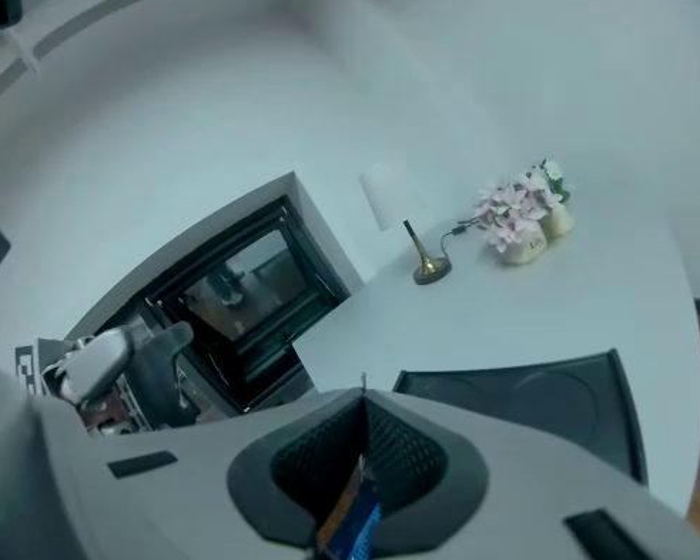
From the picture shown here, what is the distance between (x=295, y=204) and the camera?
1089 mm

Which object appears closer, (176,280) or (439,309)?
(439,309)

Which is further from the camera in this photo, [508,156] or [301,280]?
[301,280]

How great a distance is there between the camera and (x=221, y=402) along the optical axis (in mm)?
966

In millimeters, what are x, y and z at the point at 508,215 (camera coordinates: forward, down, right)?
(359, -131, 318)

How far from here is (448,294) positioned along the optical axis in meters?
0.509

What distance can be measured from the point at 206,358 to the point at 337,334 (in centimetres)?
89.2

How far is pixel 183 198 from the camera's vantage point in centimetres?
69.3

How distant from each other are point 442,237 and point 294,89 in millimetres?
1034

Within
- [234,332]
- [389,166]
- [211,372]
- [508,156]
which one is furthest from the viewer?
[234,332]

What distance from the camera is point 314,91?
34.91 inches

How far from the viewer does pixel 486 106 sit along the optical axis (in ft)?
2.325

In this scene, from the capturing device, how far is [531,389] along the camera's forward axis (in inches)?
5.77

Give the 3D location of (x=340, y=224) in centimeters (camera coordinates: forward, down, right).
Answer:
(95.0, -25.1, -4.6)

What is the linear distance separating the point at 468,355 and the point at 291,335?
1.370 metres

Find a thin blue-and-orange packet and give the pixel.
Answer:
[352,533]

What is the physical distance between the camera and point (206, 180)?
0.726 meters

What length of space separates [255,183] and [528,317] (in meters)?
0.974
